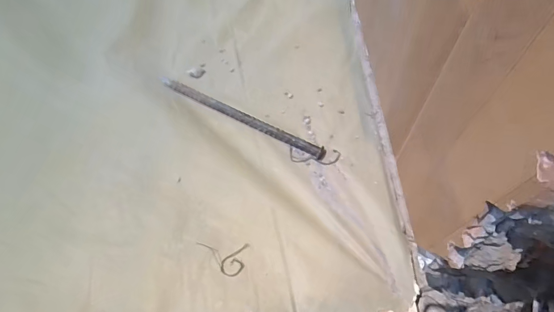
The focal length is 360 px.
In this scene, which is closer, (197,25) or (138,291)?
(138,291)

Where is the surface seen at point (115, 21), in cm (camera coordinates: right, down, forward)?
(-48.0, -40.0, 106.0)

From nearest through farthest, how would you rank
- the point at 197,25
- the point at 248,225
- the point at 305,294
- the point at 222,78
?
the point at 305,294
the point at 248,225
the point at 222,78
the point at 197,25

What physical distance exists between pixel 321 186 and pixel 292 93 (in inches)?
7.52

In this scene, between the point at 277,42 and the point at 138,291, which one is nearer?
the point at 138,291

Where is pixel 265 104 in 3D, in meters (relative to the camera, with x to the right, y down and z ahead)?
(-0.021, -0.093, 0.648)

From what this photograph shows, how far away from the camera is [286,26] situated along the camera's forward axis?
0.73 m

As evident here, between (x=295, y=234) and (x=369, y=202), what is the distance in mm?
123

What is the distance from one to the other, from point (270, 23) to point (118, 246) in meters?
0.51

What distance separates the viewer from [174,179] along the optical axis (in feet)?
1.92

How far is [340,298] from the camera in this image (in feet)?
1.58

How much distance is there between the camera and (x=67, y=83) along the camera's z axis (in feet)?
2.88

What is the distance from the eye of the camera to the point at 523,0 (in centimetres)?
68.0

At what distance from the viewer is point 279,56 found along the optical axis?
696 mm

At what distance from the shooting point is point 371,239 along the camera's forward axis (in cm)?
51.4

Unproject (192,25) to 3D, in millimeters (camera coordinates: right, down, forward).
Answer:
(-177, -275, 749)

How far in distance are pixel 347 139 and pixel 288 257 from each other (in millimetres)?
219

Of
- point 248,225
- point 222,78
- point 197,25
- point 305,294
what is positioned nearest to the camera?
point 305,294

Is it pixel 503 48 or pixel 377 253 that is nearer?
pixel 377 253

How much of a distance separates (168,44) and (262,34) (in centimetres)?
19.4

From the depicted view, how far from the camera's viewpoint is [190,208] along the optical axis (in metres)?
0.56

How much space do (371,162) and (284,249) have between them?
19.3cm

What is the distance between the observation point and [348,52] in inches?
26.21
